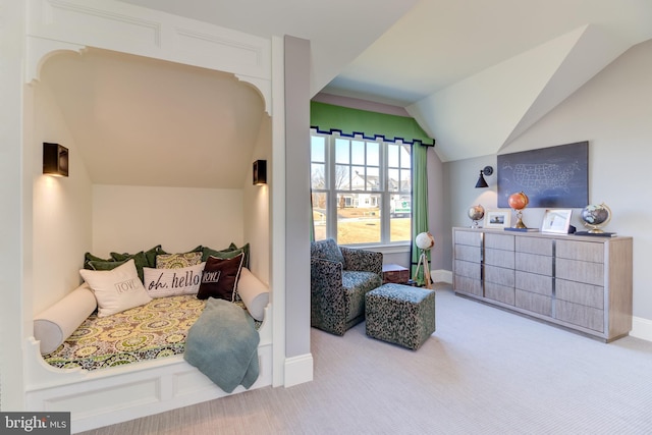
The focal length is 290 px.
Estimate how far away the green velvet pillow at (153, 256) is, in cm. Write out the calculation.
Opposite edges: (147, 261), (165, 252)
Real size ≈ 19.7 cm
Apparent size = √((165 − 147)² + (261 − 252)²) = 20 px
Distance = focal length × real size / apparent size = 290 × 19.7 / 20 = 285.6 cm
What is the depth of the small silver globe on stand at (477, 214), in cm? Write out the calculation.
Opposite edges: (476, 204), (476, 228)
Real size ≈ 33.3 cm
Apparent size = 228 − 204 = 24 px
Distance = focal length × real size / apparent size = 290 × 33.3 / 24 = 402.4 cm
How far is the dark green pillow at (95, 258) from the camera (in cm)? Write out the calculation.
Opposite edges: (84, 252), (111, 261)
Real size ≈ 24.2 cm
Apparent size = √((111 − 84)² + (261 − 252)²) = 28 px
Distance = focal length × real size / apparent size = 290 × 24.2 / 28 = 250.6 cm
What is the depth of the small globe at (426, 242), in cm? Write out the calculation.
Opposite edges: (415, 241), (434, 241)
Real size ≈ 28.6 cm
Apparent size = 434 − 415 = 19 px
Distance = focal length × real size / apparent size = 290 × 28.6 / 19 = 436.5 cm
